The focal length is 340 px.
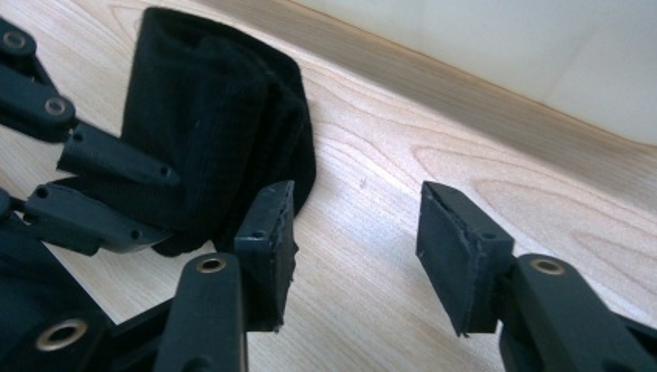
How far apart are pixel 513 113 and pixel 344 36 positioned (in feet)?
0.300

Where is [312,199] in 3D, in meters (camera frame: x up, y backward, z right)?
(-0.005, -0.147, -0.006)

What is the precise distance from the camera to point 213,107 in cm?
11.5

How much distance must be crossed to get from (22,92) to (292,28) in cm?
12.8

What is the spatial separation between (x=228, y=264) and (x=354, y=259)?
75 millimetres

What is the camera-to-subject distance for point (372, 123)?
6.08 inches

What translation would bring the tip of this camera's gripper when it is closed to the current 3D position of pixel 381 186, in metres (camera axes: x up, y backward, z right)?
(0.008, -0.030, 0.014)

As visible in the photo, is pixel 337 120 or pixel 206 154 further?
pixel 337 120

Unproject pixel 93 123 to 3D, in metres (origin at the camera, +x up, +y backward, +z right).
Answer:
(0.036, -0.188, -0.132)

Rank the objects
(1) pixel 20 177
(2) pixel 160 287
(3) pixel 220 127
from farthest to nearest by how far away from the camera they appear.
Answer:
(1) pixel 20 177, (2) pixel 160 287, (3) pixel 220 127

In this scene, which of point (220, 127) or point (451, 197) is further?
point (220, 127)

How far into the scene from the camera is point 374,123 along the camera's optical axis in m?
0.154

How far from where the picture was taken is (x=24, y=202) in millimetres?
97

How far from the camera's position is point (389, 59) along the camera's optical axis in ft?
0.543

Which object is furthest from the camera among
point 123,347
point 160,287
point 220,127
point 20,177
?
point 20,177

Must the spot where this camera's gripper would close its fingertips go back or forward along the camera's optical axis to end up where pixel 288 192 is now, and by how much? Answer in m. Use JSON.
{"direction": "back", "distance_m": 0.024}

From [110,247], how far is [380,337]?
0.322 feet

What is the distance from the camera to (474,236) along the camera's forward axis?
6.9 centimetres

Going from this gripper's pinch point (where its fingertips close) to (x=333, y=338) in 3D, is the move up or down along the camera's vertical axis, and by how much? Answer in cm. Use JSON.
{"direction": "down", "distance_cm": 4.8}

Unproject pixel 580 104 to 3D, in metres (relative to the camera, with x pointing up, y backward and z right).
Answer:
(0.031, -0.127, 0.097)

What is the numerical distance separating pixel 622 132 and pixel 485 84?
0.176ft

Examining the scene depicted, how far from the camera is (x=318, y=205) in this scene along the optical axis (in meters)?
0.145

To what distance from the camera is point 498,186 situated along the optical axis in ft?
0.438

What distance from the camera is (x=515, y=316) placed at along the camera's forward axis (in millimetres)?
64

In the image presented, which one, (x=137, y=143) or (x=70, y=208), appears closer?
(x=70, y=208)

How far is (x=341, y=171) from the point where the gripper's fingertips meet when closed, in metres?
0.039
